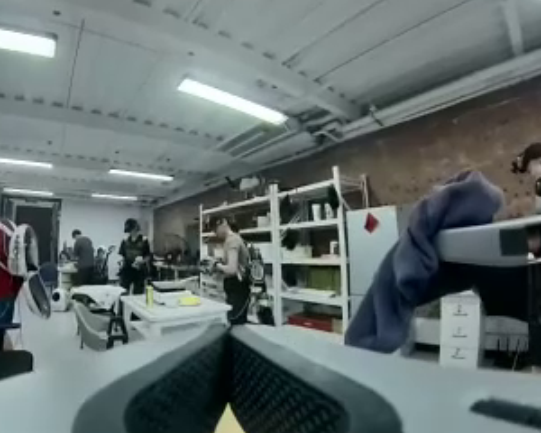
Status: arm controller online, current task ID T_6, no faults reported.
How long would a straight line from point x=285, y=9 to the cloth @ x=422, y=251 be? Tell me briefly. Answer: ~2.24 m
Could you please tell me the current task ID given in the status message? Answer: The current task ID is T_6.
More than 0.8 m between the camera and point x=29, y=18? (yes/no) Answer: yes
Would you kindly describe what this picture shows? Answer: It shows a workshop-like room with a dark gripper in the foreground, a bluish-purple cloth hanging at the right, and people standing near white tables and shelves in the background.
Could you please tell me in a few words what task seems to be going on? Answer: Handling a piece of fabric
Quick one: depth of point x=291, y=273? Tell me briefly. Answer: 3.59 m, roughly.
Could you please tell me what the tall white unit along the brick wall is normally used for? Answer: It is normally used for storing items on its shelves.
